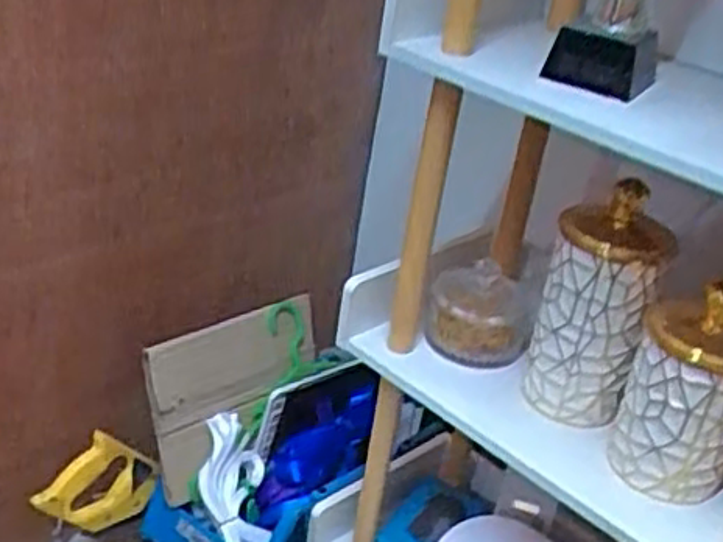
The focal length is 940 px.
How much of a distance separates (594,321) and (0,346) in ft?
2.394

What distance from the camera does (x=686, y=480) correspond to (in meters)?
0.836

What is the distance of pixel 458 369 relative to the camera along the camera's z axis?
1028 millimetres

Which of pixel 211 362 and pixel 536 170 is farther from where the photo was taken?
pixel 211 362

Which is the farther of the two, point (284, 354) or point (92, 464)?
point (284, 354)

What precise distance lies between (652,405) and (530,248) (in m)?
0.344

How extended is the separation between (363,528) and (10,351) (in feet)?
1.656

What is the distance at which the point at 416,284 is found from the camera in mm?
1006

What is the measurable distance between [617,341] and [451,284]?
21.0 cm

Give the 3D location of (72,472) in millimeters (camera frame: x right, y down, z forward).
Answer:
(-364, 254, 1175)

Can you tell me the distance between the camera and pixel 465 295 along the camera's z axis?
40.25 inches

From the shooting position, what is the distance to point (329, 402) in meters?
1.348

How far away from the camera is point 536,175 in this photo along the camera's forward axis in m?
1.085

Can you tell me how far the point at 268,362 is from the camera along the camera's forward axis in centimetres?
132.7

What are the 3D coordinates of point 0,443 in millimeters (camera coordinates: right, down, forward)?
(-483, 231, 1244)

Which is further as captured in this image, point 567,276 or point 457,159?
point 457,159

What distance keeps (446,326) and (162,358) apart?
0.389 metres

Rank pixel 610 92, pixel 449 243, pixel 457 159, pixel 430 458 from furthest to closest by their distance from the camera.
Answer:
1. pixel 430 458
2. pixel 449 243
3. pixel 457 159
4. pixel 610 92

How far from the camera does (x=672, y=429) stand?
0.822m

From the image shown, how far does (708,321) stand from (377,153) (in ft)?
3.092

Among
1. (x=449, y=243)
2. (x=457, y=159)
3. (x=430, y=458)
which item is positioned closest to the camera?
(x=457, y=159)

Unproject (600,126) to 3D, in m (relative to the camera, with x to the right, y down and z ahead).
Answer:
(0.228, -0.137, 0.912)

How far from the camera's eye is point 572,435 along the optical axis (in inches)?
37.27
